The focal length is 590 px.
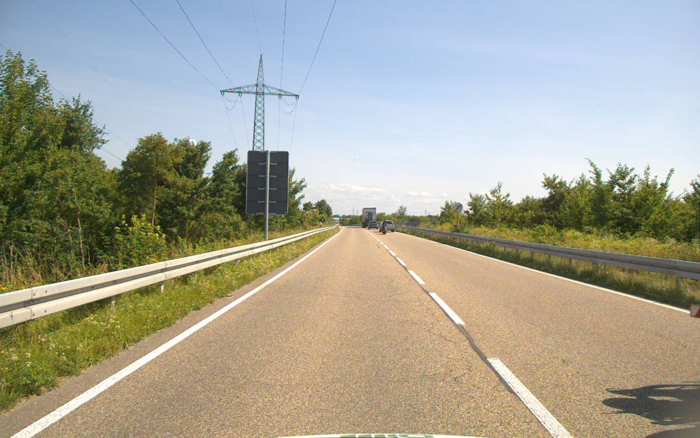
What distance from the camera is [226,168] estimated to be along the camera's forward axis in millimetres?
40296

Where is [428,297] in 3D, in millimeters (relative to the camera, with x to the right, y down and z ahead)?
(1475, 1574, 11901)

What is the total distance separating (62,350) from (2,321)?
616mm

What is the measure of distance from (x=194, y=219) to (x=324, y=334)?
30.2 metres

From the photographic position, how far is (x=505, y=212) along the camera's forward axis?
58968mm

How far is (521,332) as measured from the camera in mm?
8127

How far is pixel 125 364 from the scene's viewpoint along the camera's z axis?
611cm

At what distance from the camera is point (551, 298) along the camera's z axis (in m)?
11.8

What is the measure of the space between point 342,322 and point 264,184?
78.3ft

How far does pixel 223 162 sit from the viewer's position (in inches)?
1550

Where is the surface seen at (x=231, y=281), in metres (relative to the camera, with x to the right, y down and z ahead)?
(-2.63, 1.34, 12.44)

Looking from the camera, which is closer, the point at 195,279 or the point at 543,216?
the point at 195,279

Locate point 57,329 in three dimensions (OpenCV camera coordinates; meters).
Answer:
(-3.57, 1.30, 7.03)

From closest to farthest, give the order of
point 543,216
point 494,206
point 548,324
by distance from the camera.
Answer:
1. point 548,324
2. point 543,216
3. point 494,206

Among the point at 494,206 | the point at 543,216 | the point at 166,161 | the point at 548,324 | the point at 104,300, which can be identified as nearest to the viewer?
the point at 104,300

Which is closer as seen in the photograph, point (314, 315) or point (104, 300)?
point (104, 300)

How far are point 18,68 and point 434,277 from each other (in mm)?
12714

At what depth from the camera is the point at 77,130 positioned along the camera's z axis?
2549 cm

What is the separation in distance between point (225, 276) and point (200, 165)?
27.2 meters

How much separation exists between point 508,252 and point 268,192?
44.8 ft

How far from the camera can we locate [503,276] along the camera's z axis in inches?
651

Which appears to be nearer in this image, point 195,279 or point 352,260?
point 195,279

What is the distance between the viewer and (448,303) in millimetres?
10942
